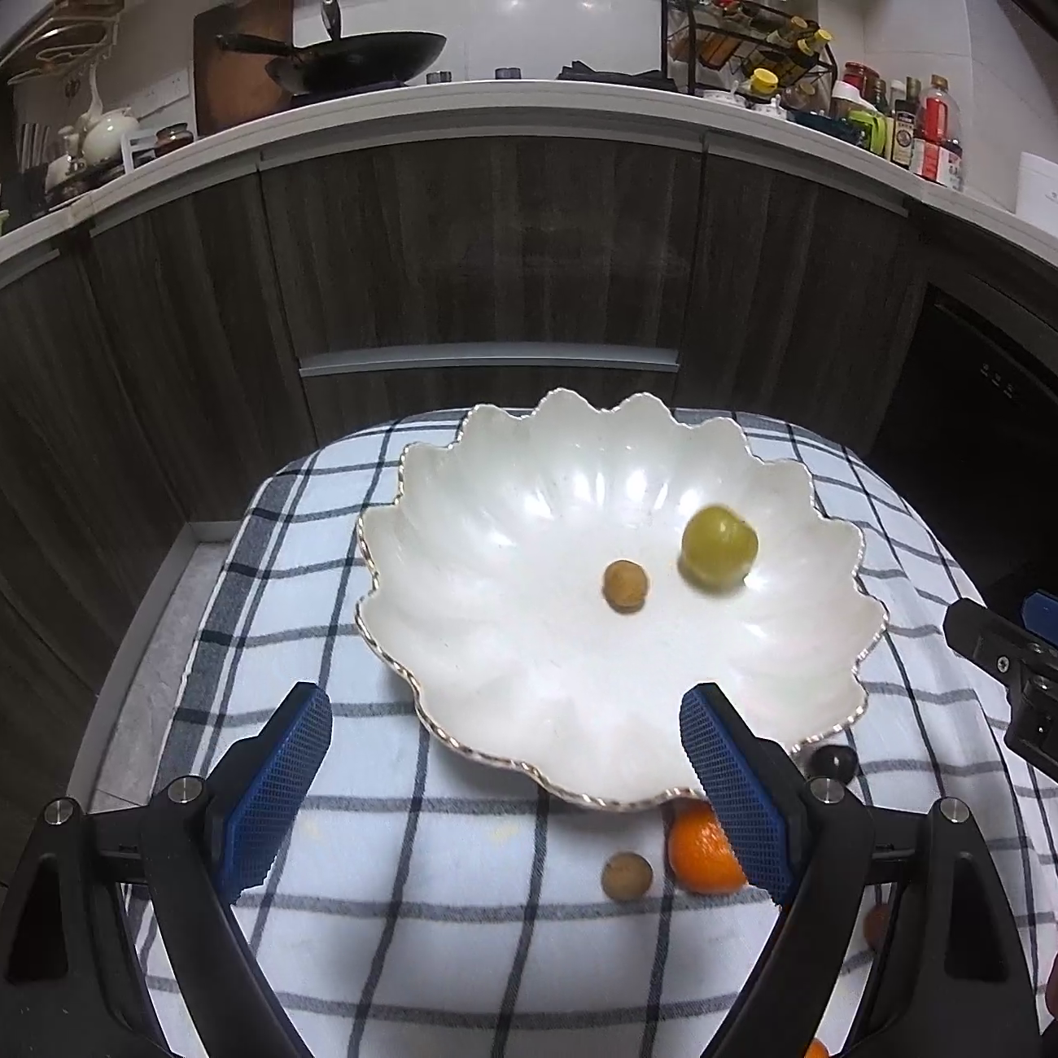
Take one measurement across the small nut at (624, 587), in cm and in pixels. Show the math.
Actual size ~ 3.1 cm
Endpoints: (623, 612), (627, 559)
Size in the image = sqrt((627 - 623)**2 + (612 - 559)**2) = 53 px
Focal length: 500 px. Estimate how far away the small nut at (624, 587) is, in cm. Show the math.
Distance = focal length * actual size / size in the image = 500 * 3.1 / 53 = 29.2 cm
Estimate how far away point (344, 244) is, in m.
0.558
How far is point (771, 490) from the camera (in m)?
0.302
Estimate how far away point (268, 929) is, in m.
0.163
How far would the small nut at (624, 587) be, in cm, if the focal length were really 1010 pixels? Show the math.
Distance = focal length * actual size / size in the image = 1010 * 3.1 / 53 = 59.1 cm
